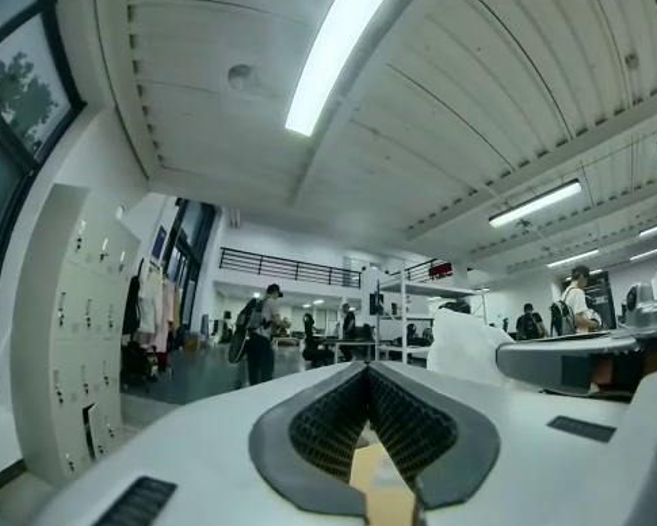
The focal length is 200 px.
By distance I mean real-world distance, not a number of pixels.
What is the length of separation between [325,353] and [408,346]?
1.68 meters

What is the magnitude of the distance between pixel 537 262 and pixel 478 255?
186.1 cm

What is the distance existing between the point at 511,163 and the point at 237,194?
316.2 centimetres

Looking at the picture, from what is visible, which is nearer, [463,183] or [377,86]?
[377,86]

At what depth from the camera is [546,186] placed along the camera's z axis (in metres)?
1.56

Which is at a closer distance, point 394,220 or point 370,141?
point 370,141

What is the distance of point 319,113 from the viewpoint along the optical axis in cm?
114.2

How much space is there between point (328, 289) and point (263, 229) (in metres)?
2.68

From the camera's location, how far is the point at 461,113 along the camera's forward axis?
1.21 metres

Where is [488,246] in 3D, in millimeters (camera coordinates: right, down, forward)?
(3227, -353, 3408)

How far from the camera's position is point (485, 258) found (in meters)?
3.50

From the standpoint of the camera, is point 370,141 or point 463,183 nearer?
point 370,141

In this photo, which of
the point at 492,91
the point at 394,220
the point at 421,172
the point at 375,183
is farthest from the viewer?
the point at 394,220

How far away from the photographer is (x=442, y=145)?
1.56m

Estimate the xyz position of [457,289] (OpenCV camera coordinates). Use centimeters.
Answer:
(194.0, 41.1, 272.4)

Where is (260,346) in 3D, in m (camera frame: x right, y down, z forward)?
(-0.834, 0.996, 2.379)

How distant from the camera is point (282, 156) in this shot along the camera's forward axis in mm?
1969

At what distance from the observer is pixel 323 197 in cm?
260.9

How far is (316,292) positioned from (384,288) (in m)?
3.69

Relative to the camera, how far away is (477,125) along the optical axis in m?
1.26

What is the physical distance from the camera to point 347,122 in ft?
5.01

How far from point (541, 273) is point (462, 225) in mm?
3566

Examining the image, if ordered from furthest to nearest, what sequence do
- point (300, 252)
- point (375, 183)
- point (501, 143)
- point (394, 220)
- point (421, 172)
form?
point (300, 252) > point (394, 220) > point (375, 183) > point (421, 172) > point (501, 143)
